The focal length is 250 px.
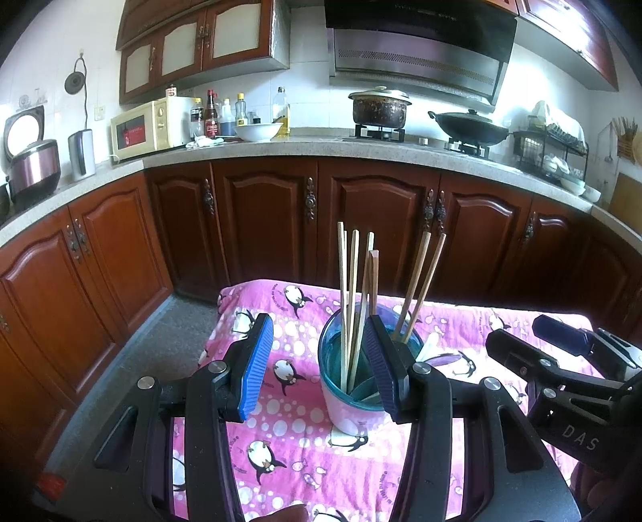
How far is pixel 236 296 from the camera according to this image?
18.03 inches

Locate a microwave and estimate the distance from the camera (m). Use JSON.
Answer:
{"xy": [152, 127], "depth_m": 0.902}

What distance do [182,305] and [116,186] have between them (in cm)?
72.5

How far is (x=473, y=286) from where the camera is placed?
84.7 centimetres

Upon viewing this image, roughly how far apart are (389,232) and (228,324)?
2.005 ft

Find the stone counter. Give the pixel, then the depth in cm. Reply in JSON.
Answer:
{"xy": [321, 147], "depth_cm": 70.1}

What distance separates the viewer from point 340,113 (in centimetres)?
110.9

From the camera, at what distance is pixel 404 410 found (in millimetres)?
67

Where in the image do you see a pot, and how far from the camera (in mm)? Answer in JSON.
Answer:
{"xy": [379, 107], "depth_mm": 750}

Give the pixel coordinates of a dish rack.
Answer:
(554,153)

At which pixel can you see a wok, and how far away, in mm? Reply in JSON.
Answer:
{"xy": [470, 127], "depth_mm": 721}

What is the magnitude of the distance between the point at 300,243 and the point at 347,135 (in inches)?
22.86

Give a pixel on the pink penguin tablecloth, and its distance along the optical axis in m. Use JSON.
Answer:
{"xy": [288, 442], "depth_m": 0.249}

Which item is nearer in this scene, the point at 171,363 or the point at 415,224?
the point at 415,224

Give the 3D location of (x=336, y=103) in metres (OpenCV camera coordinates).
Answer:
(0.096, -0.820, 1.084)

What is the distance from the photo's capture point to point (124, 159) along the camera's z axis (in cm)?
99.5

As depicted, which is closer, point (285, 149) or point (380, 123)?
point (285, 149)

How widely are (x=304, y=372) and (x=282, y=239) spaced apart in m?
0.631

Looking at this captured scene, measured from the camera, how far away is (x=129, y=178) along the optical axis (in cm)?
77.6

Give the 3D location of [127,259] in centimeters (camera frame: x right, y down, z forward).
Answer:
(-83.1, -1.3, 84.9)

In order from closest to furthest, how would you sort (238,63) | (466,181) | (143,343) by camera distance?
(466,181) < (238,63) < (143,343)

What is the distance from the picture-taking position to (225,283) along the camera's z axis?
3.549 ft

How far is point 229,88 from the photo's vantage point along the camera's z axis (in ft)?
3.652
